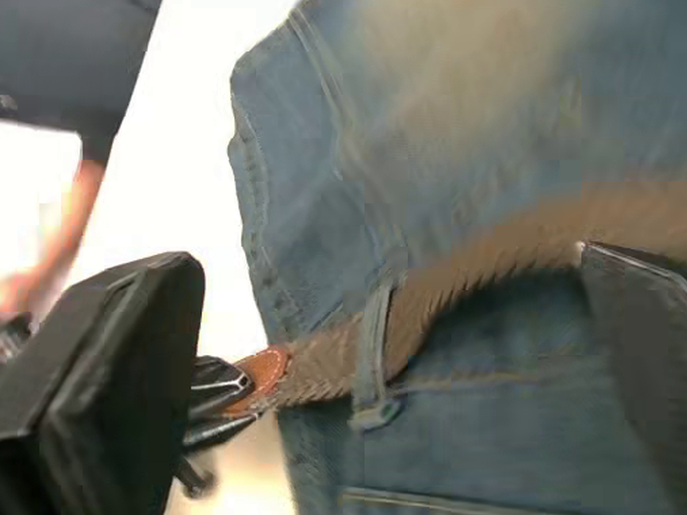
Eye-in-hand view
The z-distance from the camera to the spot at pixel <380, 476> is 0.186 metres.
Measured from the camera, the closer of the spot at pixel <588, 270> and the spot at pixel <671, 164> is the spot at pixel <588, 270>.
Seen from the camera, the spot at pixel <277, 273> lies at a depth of 0.286 metres.
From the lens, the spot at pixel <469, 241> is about 0.185 metres away.
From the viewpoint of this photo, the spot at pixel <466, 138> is 0.202 metres away.
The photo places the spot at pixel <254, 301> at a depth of 0.310 metres.
